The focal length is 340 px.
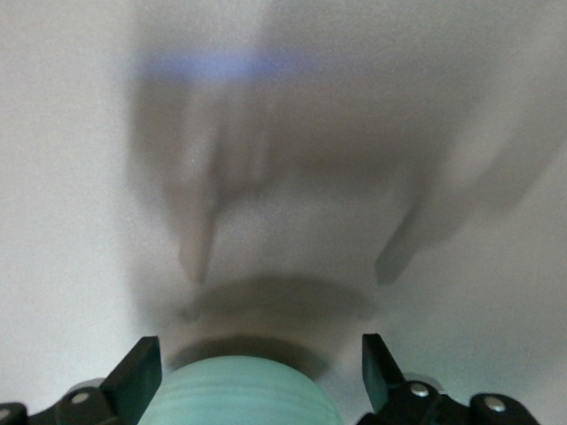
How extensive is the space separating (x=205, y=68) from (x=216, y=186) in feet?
0.149

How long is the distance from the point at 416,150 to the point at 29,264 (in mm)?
187

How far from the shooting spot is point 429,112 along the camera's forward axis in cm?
12.1

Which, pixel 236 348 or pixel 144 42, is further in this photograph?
pixel 236 348

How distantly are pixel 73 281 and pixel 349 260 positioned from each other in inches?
5.47

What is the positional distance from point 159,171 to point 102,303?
0.301 ft

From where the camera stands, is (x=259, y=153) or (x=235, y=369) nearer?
(x=259, y=153)

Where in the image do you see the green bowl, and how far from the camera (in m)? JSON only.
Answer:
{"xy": [248, 393], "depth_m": 0.153}

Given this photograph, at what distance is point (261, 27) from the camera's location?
10.8cm

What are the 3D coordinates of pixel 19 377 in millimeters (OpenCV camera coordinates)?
(-174, 107, 223)

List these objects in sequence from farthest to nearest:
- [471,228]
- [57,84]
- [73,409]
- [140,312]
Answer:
[140,312], [471,228], [57,84], [73,409]

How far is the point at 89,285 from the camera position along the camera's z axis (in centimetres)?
17.5

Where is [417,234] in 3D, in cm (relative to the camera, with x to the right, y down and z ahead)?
(5.8, 0.9, 15.1)

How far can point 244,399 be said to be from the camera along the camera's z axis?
15.0 cm

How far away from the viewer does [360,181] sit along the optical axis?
137 millimetres

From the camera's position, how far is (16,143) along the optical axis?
0.133 m

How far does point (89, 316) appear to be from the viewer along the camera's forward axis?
0.188 metres

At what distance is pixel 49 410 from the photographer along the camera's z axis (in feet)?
0.342
